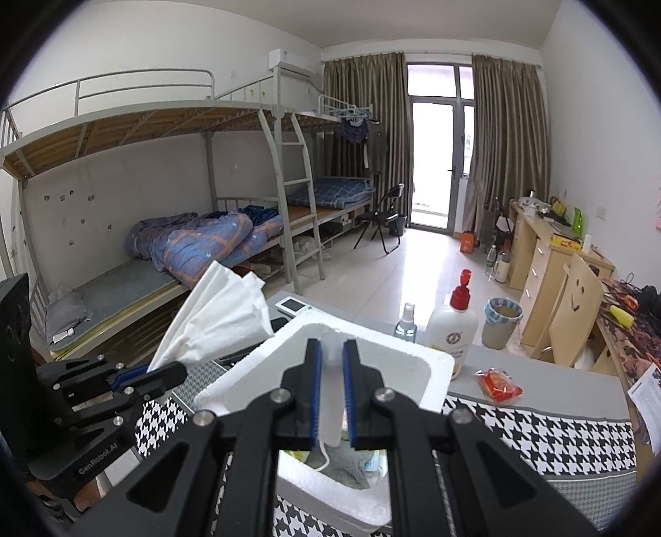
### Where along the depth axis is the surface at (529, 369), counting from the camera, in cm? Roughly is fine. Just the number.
36

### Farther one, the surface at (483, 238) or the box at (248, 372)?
surface at (483, 238)

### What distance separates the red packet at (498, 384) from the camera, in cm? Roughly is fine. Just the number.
32

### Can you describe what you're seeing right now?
I'm looking over a table with an open white box, a pump bottle and a red packet on it, in a dorm-like room with metal bunk beds on the left, wooden desks on the right and a curtained glass door at the back, while a gripper at the left holds something white and crumpled.

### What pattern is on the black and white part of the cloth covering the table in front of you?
Houndstooth check

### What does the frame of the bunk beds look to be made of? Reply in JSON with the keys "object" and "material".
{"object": "bunk bed frame", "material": "metal"}

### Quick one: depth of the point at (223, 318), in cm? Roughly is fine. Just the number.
16

